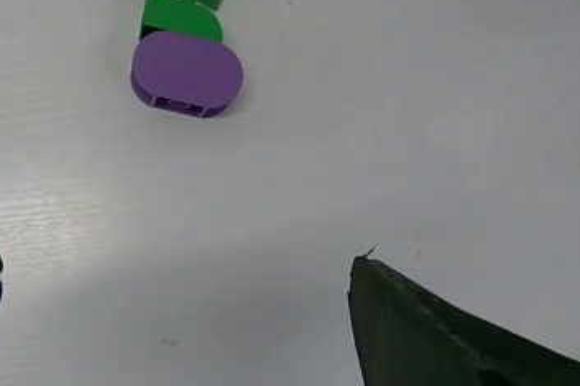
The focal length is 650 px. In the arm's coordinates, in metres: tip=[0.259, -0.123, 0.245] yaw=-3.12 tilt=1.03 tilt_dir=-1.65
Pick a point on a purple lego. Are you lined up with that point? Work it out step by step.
Purple lego: at (188, 74)
Going straight down, the gripper lands at: (124, 276)
Offset right in the image ≈ 0.031 m
Offset up in the image ≈ 0.112 m
Image right, in the arm's axes = (cos(yaw), sin(yaw)) = (cos(-3.12), sin(-3.12)) = (-1.000, -0.022)
Image up, in the arm's axes = (-sin(yaw), cos(yaw)) = (0.022, -1.000)
Move = offset right · image right + offset up · image up = 0.031 · (-1.000, -0.022) + 0.112 · (0.022, -1.000) = (-0.029, -0.113) m
New position = tip + move = (0.259, -0.123) + (-0.029, -0.113) = (0.230, -0.236) m
Length of the move = √((-0.029)² + (-0.113)²) = 0.117 m
Lined up (within 0.02 m)? 0.117 ≥ 0.02, so no
